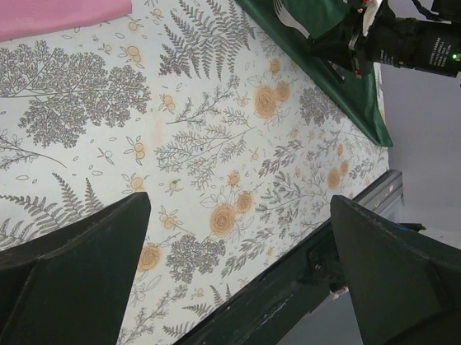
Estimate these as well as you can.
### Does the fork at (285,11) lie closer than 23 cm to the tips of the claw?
no

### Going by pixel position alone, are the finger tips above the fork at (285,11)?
no

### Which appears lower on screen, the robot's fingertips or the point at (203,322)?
the point at (203,322)

